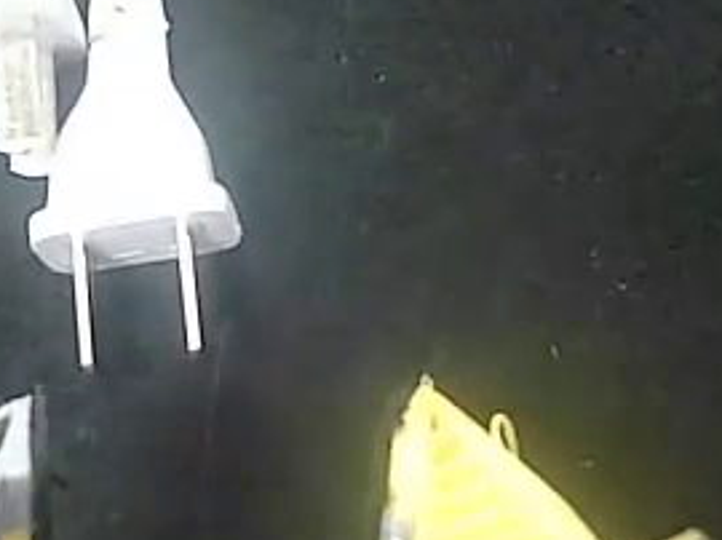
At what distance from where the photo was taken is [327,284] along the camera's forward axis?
5.95 inches

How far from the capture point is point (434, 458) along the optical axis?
0.117m

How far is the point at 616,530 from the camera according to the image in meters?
0.149

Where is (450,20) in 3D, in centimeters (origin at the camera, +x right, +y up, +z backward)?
(1.1, 3.2, -16.1)

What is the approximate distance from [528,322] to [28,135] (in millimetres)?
64

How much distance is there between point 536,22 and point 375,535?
6.9 centimetres

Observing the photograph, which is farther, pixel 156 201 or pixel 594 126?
pixel 594 126

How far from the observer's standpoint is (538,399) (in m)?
0.151

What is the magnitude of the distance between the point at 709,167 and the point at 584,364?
0.030 meters

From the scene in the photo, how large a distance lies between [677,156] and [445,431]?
0.058m

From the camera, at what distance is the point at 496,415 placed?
0.150m

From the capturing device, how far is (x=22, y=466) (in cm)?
10.9

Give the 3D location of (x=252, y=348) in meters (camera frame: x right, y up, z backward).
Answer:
(-0.013, -0.010, -0.148)

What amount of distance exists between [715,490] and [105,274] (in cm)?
7.6

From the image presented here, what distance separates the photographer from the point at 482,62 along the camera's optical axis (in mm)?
160

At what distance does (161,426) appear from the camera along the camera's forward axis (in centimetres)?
14.4

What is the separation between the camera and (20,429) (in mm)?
114

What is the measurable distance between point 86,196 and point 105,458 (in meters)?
0.032

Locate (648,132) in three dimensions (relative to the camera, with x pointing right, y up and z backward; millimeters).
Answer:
(36, 17, -161)
